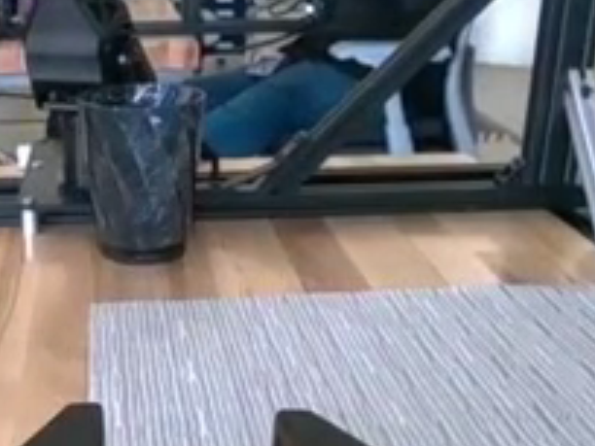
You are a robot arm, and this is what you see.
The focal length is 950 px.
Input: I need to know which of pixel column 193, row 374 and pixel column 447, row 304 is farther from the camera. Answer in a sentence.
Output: Comparing how far pixel column 193, row 374 and pixel column 447, row 304 are from the camera, the farther is pixel column 447, row 304.
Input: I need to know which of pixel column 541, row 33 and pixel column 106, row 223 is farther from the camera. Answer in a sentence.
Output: Comparing how far pixel column 541, row 33 and pixel column 106, row 223 are from the camera, the farther is pixel column 541, row 33.
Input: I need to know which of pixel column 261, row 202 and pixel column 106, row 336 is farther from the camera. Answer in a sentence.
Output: Comparing how far pixel column 261, row 202 and pixel column 106, row 336 are from the camera, the farther is pixel column 261, row 202.
